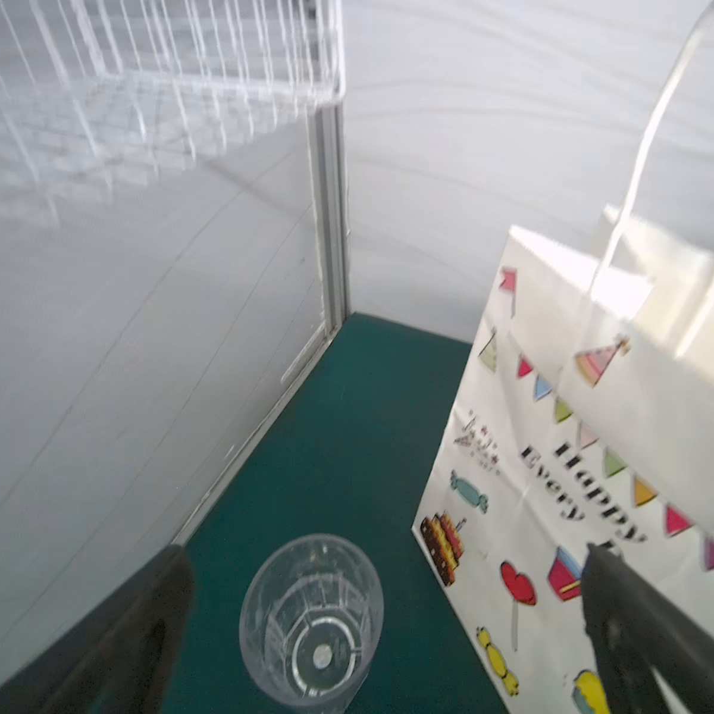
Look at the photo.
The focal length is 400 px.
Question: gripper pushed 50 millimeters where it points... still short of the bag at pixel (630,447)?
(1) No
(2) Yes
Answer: 2

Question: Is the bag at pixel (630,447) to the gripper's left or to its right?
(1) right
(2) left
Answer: 1

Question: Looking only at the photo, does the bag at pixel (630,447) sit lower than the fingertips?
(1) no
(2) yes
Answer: 1

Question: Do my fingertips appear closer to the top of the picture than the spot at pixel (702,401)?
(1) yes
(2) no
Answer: 2

